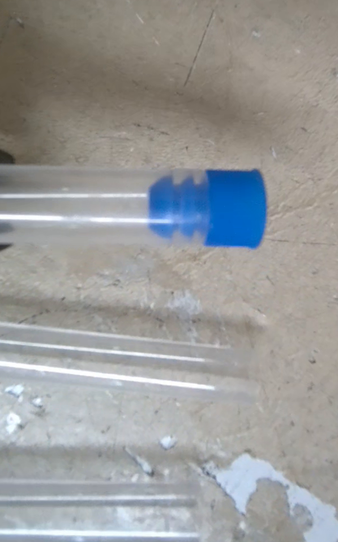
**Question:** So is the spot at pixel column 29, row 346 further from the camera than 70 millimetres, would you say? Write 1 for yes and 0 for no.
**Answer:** 1

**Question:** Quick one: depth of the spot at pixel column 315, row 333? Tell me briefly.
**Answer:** 128 millimetres from the camera.

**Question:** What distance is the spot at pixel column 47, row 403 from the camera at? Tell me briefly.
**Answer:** Looks like 127 millimetres.

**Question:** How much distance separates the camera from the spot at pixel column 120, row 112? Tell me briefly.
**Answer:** I'd say 112 millimetres.

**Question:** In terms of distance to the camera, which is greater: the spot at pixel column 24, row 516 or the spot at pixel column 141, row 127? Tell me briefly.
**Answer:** The spot at pixel column 24, row 516 is farther.

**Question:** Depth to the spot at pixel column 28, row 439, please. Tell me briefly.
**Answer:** 129 millimetres.

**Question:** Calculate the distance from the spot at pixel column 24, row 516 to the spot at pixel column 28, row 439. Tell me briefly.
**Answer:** Best guess: 23 millimetres.

